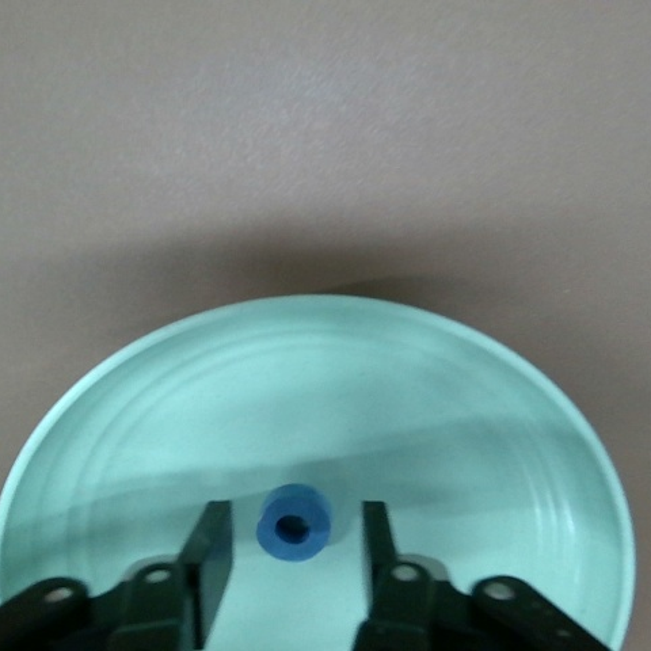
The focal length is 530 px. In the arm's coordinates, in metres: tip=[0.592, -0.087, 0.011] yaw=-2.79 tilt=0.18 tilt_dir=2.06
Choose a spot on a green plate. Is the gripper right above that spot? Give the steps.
Green plate: pixel (361, 399)
Spot straight below the gripper: (295, 519)
Offset right in the image ≈ 0.022 m
Offset up in the image ≈ 0.039 m
Image right, in the arm's axes = (cos(yaw), sin(yaw)) = (cos(-2.79), sin(-2.79)) = (-0.939, -0.344)
Image up, in the arm's axes = (-sin(yaw), cos(yaw)) = (0.344, -0.939)
Move = offset right × image right + offset up × image up = 0.022 × (-0.939, -0.344) + 0.039 × (0.344, -0.939) = (-0.007, -0.044) m
New position = tip + move = (0.592, -0.087) + (-0.007, -0.044) = (0.585, -0.131) m
Distance to move = √((-0.007)² + (-0.044)²) = 0.045 m
Lined up (within 0.02 m)? 0.045 ≥ 0.02, so no
